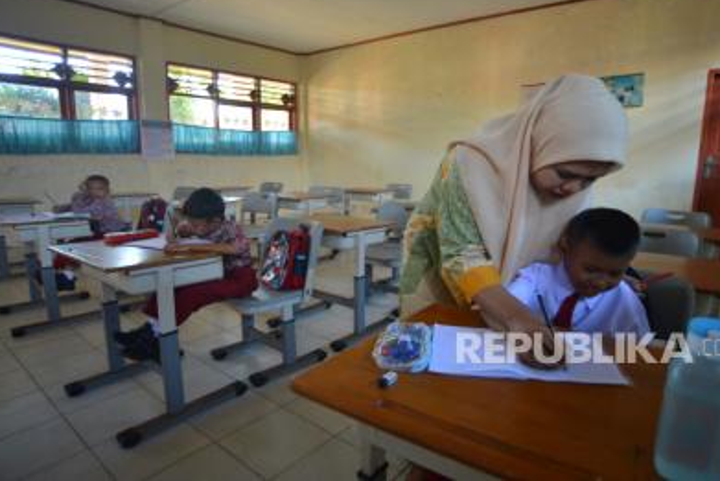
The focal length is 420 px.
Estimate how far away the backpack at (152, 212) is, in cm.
360.5
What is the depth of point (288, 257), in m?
2.158
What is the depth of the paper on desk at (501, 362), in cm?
71.4
